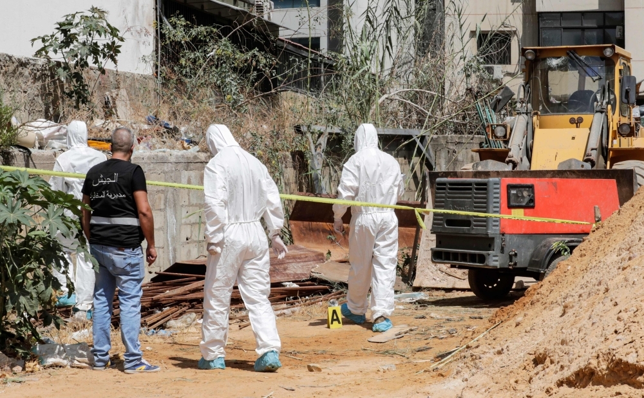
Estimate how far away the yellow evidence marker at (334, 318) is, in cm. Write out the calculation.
Edges: (334, 306), (335, 328)
Real size across the line of sight ≈ 21.8 cm
Size in pixels = √((335 − 334)² + (328 − 306)²) = 22 px
Focal length ≈ 1480 px
Depth = focal length × real size / size in pixels = 1480 × 21.8 / 22 = 1466.5 cm
